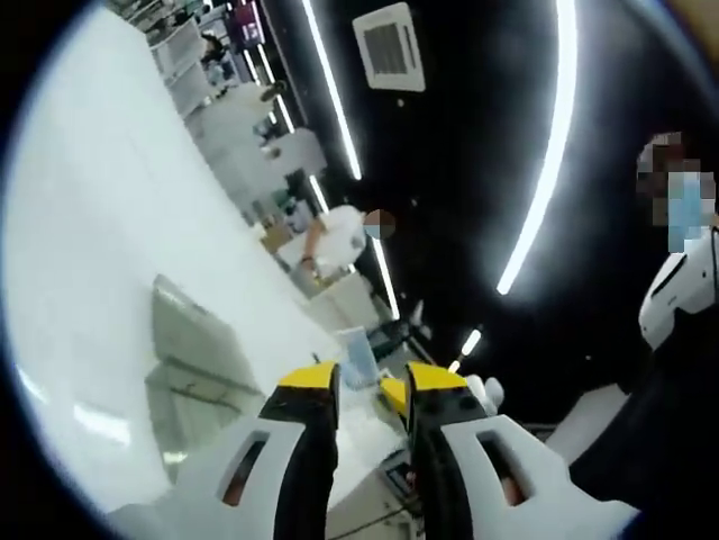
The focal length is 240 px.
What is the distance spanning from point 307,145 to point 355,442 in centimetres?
546.2

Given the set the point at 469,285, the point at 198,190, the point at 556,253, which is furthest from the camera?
the point at 469,285

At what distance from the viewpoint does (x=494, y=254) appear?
9.781ft

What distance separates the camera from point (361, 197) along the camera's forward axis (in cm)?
513.6

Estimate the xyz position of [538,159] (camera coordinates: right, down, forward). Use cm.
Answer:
(159.7, -96.7, 168.0)

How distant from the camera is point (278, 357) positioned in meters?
0.499

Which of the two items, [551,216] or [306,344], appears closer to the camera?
[306,344]

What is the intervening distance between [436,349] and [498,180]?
4499 millimetres

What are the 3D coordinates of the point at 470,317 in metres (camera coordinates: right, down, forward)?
(1.968, 1.089, 4.290)

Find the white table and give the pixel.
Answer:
[102, 281]

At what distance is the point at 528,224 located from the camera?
5.797 ft

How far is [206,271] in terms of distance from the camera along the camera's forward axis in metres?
0.397

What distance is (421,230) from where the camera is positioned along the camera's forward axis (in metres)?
4.126

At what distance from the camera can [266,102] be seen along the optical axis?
184.3cm

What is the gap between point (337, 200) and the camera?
565.9 cm

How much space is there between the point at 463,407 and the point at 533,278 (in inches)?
128.00

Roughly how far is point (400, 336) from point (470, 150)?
215.1cm

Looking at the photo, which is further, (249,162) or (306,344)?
(249,162)
